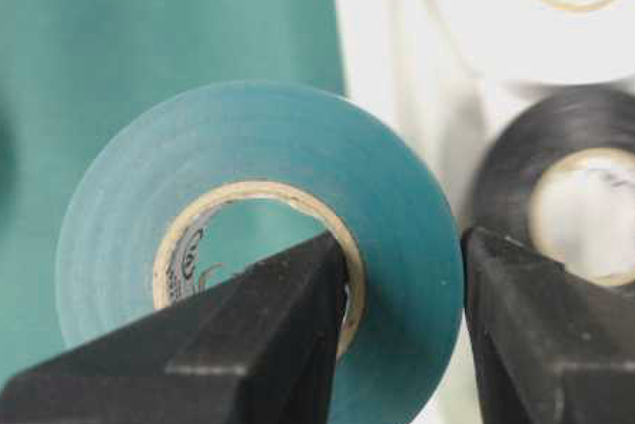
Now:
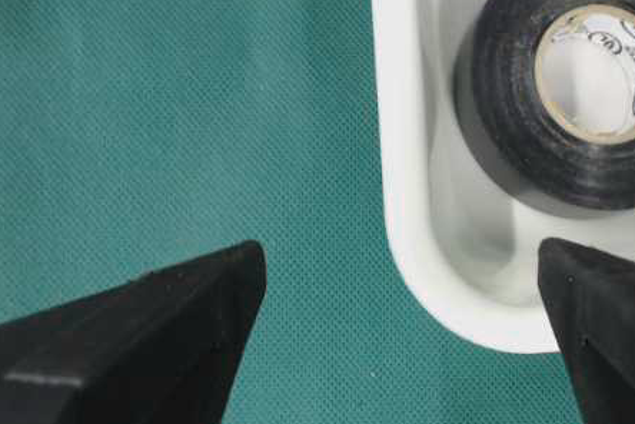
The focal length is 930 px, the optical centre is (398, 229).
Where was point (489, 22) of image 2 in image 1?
[486, 178]
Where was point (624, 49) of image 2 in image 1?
[621, 189]
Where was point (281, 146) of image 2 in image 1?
hidden
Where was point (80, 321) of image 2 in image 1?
on the gripper
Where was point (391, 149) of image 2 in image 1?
hidden
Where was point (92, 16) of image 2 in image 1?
hidden
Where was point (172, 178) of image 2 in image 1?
hidden
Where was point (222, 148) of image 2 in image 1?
hidden
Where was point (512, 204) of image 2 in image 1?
hidden
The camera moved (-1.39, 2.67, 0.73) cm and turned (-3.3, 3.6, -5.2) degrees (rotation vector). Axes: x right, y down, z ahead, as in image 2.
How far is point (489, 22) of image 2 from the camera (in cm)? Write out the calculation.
Match in image 1: (486, 178)
Lens distortion: small
With the camera's turn undone = (486, 178) rotated by (3.3, -3.6, 5.2) degrees = (434, 130)
Parallax in y = 130 - 22 = 108 px
Pixels from centre = 130 - 229 = -99 px
Depth = (focal length * move down - pixels from centre * move ahead) / parallax = (930 * 2.67 - (-99) * 0.73) / 108 = (2483.1 - (-72.27)) / 108 = 2555.37 / 108 = 23.7 cm
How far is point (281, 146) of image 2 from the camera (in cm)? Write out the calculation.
Match in image 1: hidden, so can't triangulate
Estimated depth: about 24.4 cm
